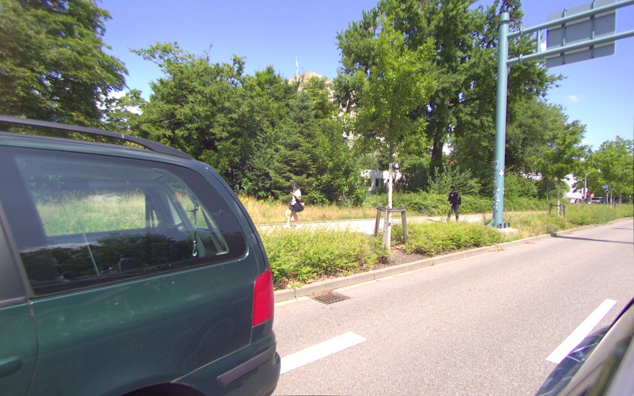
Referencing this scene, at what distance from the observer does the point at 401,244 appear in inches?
342

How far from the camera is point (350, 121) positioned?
7.80m

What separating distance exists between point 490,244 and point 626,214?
939 inches

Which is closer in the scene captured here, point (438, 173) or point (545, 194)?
point (438, 173)

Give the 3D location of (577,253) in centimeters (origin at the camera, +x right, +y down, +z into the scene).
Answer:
(705, 153, 873)

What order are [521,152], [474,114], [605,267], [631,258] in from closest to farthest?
[605,267] < [631,258] < [474,114] < [521,152]

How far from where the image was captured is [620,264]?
739 cm

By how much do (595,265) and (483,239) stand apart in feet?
8.30

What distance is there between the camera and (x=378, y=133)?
26.0ft

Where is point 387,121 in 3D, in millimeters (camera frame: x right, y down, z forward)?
(1731, -1622, 7617)

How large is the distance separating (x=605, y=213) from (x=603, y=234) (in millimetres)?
7251

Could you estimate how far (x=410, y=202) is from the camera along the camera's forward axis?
19748mm

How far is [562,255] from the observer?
836 cm

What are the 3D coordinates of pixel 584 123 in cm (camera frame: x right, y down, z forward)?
(2830, -708, 3418)

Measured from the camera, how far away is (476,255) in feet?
27.7

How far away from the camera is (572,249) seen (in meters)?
9.40

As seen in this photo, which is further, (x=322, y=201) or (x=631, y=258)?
(x=322, y=201)

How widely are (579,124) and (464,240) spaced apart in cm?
3563

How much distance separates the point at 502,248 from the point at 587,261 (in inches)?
75.4

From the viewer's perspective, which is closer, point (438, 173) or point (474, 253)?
point (474, 253)

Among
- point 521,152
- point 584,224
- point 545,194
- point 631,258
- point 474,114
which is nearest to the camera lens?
point 631,258

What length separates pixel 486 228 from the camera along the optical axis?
10324 millimetres

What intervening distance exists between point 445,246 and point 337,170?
1296 cm
